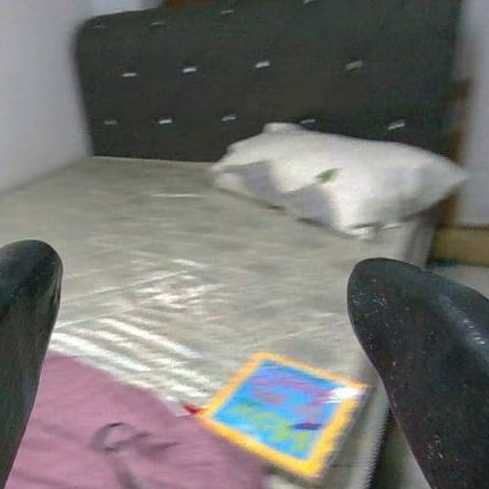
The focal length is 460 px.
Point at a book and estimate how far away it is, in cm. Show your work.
Position in the image: (285, 412)
Edge pixels: (231, 381), (341, 436)
Apparent size = sqrt((341 - 231)^2 + (436 - 381)^2) = 123 px
Real size: about 15.9 cm
Distance = focal length * real size / apparent size = 460 * 15.9 / 123 = 59.5 cm
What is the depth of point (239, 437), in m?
0.55
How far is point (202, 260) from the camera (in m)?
1.01
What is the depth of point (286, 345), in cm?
72.7
